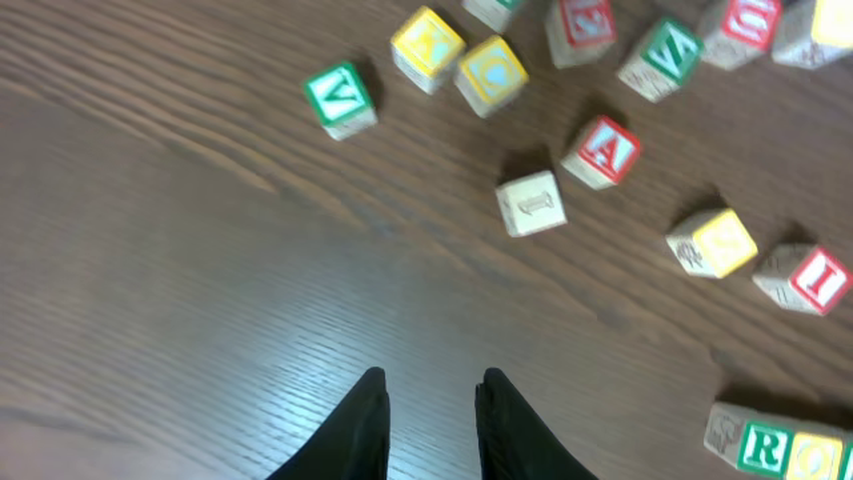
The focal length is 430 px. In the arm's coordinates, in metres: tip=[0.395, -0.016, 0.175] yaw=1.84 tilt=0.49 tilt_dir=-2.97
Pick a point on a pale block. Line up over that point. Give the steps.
Pale block: pixel (528, 195)
Spot straight below the gripper: (412, 301)
Offset right in the picture ≈ 0.065 m
Offset up in the picture ≈ 0.065 m
Picture right, in the arm's axes = (cos(yaw), sin(yaw)) = (cos(1.84), sin(1.84)) = (-0.266, 0.964)
Picture up, in the arm's axes = (-sin(yaw), cos(yaw)) = (-0.964, -0.266)
Move = offset right × picture right + offset up × picture up = 0.065 × (-0.266, 0.964) + 0.065 × (-0.964, -0.266) = (-0.080, 0.045) m
New position = tip + move = (0.395, -0.016) + (-0.080, 0.045) = (0.315, 0.029) m
Length of the move = √((-0.080)² + 0.045²) = 0.092 m
Lined up before moving (within 0.02 m)? 0.092 ≥ 0.02, so no
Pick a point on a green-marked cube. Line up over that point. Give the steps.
Green-marked cube: pixel (336, 91)
Spot straight below the gripper: (412, 301)
Offset right in the picture ≈ -0.046 m
Offset up in the picture ≈ 0.122 m
Picture right, in the arm's axes = (cos(yaw), sin(yaw)) = (cos(1.84), sin(1.84)) = (-0.266, 0.964)
Picture up, in the arm's axes = (-sin(yaw), cos(yaw)) = (-0.964, -0.266)
Move = offset right × picture right + offset up × picture up = -0.046 × (-0.266, 0.964) + 0.122 × (-0.964, -0.266) = (-0.105, -0.077) m
New position = tip + move = (0.395, -0.016) + (-0.105, -0.077) = (0.290, -0.093) m
Length of the move = √((-0.105)² + (-0.077)²) = 0.130 m
Lined up before moving (within 0.02 m)? 0.130 ≥ 0.02, so no
